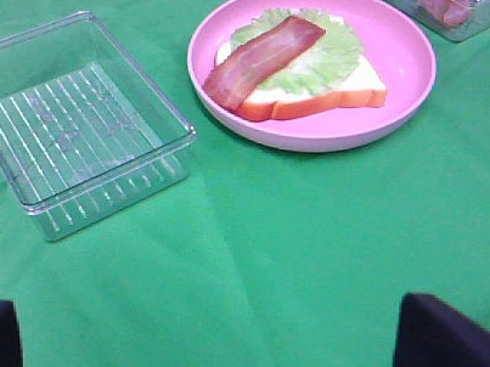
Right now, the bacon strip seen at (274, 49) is 43cm from the gripper tips.
